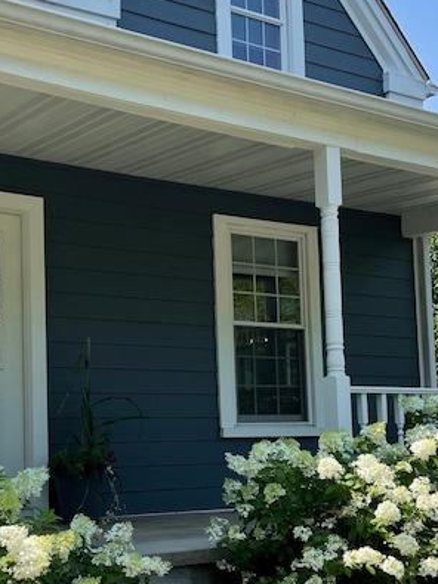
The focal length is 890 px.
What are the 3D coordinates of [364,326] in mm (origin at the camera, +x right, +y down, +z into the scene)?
(1243, 303, 7763)

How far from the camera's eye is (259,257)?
731 cm

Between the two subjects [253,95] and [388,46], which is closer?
[253,95]

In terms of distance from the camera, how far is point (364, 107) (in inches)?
227

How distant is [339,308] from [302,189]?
6.50 feet

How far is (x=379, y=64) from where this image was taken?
8.60 metres

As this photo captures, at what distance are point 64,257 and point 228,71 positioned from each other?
5.81ft

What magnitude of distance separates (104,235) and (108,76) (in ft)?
5.68

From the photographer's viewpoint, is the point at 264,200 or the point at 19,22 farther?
the point at 264,200

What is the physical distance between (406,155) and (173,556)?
3.23 metres

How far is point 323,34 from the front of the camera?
8.23m

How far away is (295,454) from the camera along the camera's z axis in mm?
4594

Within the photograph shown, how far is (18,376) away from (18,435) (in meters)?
0.40

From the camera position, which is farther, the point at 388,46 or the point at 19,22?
the point at 388,46

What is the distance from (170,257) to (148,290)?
33 centimetres

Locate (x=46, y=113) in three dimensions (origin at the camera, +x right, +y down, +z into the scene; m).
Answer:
(-1.02, -1.05, 5.28)

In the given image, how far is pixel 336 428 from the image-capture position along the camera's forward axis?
530 centimetres

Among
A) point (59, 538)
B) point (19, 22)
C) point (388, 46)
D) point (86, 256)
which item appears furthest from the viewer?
point (388, 46)

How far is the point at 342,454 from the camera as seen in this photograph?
4651mm

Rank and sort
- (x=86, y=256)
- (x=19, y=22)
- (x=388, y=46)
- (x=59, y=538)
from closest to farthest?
(x=59, y=538), (x=19, y=22), (x=86, y=256), (x=388, y=46)

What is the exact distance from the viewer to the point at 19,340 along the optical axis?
19.2 feet

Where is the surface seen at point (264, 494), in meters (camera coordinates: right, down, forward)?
(0.23, 1.01, 4.39)

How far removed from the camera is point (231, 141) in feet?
19.7
